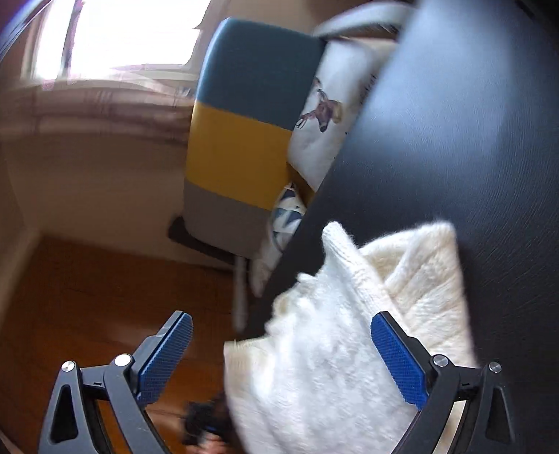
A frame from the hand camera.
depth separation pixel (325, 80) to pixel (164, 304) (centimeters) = 85
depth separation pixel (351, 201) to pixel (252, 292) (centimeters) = 82
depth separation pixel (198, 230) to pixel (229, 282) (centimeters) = 53
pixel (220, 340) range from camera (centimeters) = 135
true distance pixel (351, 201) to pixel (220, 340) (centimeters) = 143
